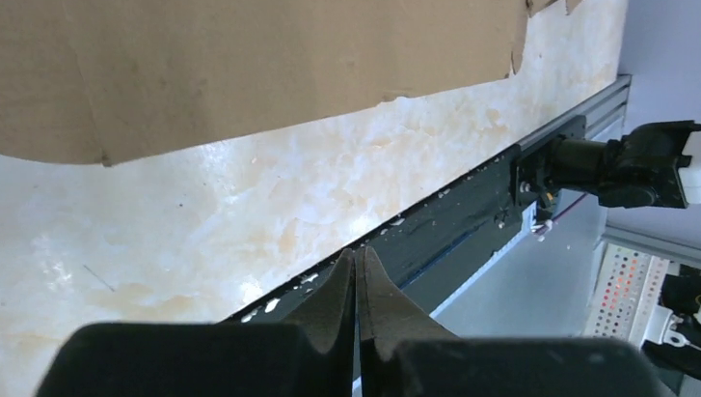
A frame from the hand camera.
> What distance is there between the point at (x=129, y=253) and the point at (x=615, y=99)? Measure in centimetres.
73.2 cm
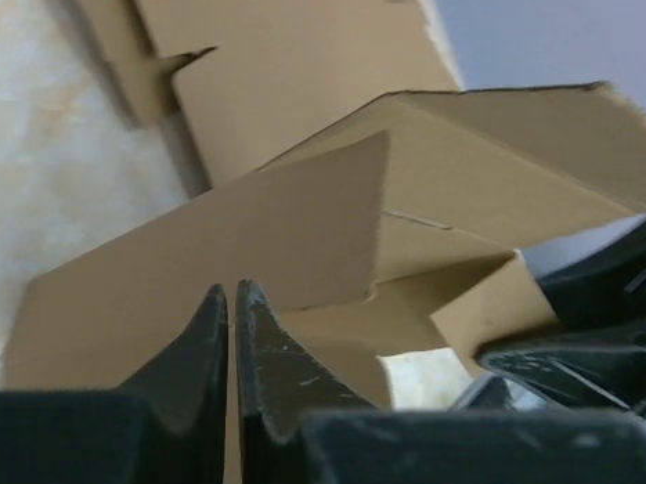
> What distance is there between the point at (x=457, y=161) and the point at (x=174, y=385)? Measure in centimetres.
17.5 cm
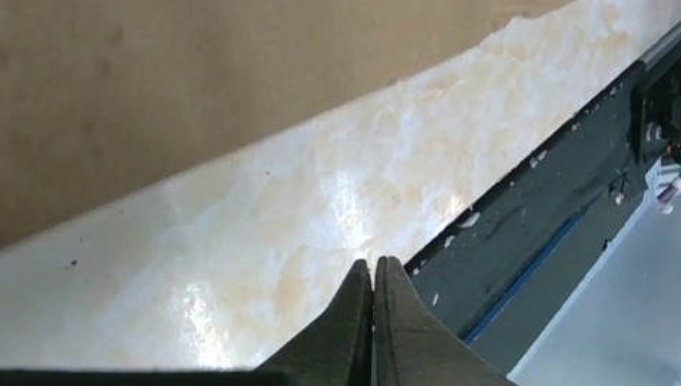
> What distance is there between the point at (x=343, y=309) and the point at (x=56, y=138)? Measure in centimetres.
7.7 cm
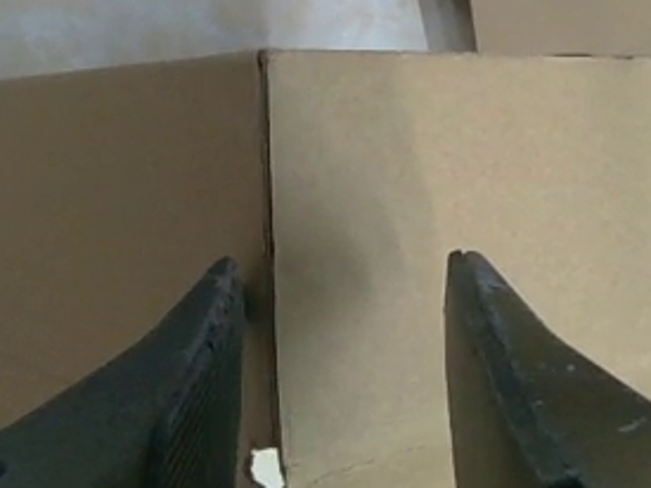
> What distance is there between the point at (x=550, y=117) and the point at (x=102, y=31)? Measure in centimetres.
26.6 cm
